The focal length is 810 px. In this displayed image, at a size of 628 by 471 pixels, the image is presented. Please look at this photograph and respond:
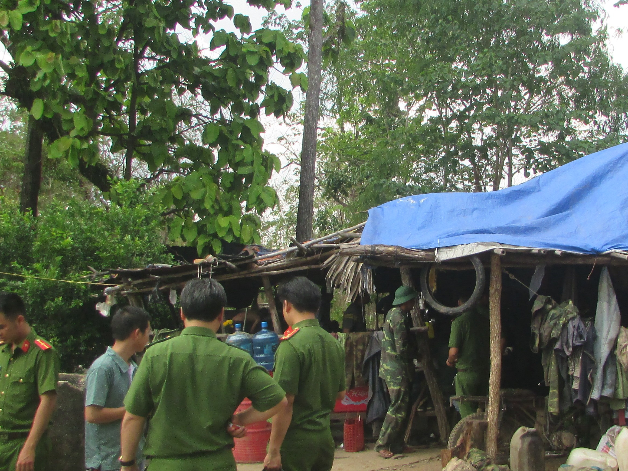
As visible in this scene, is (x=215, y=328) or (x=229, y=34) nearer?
(x=215, y=328)

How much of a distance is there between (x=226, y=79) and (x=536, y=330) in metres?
6.43

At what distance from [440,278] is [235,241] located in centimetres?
313

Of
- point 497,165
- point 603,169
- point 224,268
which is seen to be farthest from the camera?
point 497,165

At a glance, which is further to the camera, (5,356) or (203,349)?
(5,356)

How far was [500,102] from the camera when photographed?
18240 millimetres

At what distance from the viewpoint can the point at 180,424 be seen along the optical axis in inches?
148

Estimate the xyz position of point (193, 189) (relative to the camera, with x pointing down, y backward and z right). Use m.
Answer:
(-0.65, -11.65, -1.65)

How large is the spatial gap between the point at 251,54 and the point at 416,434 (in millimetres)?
5805

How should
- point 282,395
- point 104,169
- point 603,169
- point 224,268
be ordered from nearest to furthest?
point 282,395
point 603,169
point 224,268
point 104,169

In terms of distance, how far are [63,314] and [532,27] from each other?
39.3 feet

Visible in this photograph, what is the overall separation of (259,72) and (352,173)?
26.8 ft

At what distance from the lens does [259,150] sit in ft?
39.6

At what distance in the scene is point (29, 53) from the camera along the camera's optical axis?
1053cm

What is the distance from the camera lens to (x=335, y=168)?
78.4 feet

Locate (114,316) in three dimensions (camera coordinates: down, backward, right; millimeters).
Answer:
(456, -4745, -1110)

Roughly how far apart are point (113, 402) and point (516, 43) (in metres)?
15.5

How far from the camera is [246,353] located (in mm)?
3926

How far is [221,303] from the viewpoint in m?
4.01

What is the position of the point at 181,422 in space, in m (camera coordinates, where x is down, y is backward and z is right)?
(0.84, -3.77, -0.59)

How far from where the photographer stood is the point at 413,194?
18.2 m

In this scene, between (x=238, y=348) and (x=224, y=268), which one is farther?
(x=224, y=268)

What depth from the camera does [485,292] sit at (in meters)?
9.16
